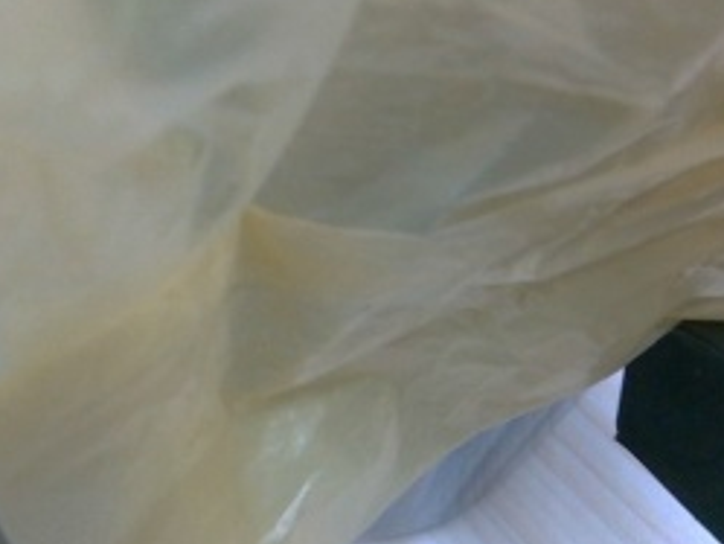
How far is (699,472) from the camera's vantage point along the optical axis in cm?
8.6

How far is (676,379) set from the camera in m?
0.088

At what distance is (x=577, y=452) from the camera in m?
0.221

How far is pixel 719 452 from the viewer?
0.083 meters

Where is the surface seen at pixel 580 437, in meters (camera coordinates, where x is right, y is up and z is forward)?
(0.075, -0.057, 0.224)

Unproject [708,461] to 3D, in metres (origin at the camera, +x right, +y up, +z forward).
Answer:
(0.044, -0.024, 0.085)

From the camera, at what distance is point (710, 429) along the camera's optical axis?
0.084m

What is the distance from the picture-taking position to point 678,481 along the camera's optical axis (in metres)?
0.090

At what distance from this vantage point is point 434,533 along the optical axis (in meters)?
0.200

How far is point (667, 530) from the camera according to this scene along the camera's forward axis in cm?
20.6

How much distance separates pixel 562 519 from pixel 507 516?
0.018 m
